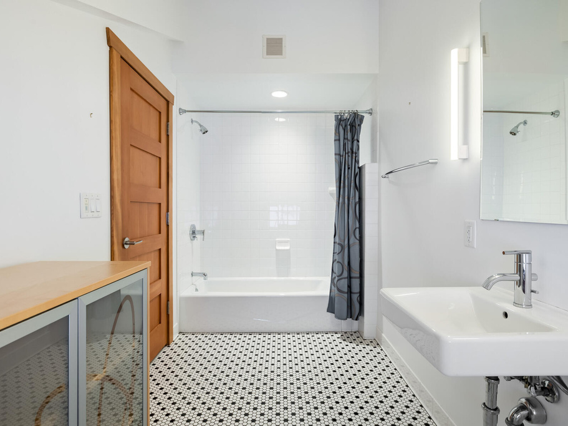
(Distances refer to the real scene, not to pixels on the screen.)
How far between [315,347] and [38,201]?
204 cm

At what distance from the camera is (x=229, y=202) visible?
11.5 feet

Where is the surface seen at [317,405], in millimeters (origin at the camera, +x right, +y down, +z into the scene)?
(188, 1079, 1713)

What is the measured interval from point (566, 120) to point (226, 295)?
7.90ft

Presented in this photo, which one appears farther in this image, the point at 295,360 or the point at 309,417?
the point at 295,360

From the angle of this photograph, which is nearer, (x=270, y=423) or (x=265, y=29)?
(x=270, y=423)

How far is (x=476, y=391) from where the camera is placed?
1.28 meters

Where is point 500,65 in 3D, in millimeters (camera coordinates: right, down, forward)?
(838, -571, 1177)

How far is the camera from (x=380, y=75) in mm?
2461

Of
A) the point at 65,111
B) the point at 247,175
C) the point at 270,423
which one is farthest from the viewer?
the point at 247,175

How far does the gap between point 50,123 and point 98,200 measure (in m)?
0.44

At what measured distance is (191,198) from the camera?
10.3 feet

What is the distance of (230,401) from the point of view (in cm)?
175

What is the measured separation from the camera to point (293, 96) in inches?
120

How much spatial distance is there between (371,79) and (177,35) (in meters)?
1.61

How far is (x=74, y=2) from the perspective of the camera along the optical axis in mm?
1350

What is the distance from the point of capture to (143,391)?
1.20m

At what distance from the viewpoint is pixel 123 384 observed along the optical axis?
106 cm

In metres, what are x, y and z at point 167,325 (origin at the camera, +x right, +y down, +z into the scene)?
(-0.94, 0.91, 2.47)

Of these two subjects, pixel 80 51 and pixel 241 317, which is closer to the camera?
pixel 80 51

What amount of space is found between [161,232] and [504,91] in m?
2.24

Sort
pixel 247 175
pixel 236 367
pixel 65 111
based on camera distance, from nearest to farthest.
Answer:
1. pixel 65 111
2. pixel 236 367
3. pixel 247 175

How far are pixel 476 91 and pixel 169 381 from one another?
2321mm
